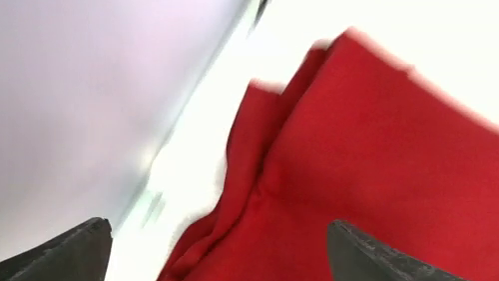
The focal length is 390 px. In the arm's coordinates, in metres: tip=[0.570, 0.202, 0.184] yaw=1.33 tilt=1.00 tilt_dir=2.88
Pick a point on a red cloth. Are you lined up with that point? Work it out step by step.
Red cloth: at (356, 145)
Where the gripper would land if it went straight down: (221, 224)
Error right in the picture ≈ 0.099 m
Error up in the picture ≈ 0.055 m
Picture right, in the arm's axes = (cos(yaw), sin(yaw)) = (cos(1.33), sin(1.33)) = (0.238, 0.971)
Picture up, in the arm's axes = (-sin(yaw), cos(yaw)) = (-0.971, 0.238)
Move = error right * picture right + error up * picture up = 0.099 * (0.238, 0.971) + 0.055 * (-0.971, 0.238) = (-0.030, 0.109) m
Target = tip + move = (0.570, 0.202) + (-0.030, 0.109) = (0.540, 0.311) m
Distance to move = sqrt((-0.030)^2 + 0.109^2) = 0.113 m
Lined up (within 0.02 m)? 0.113 >= 0.02, so no
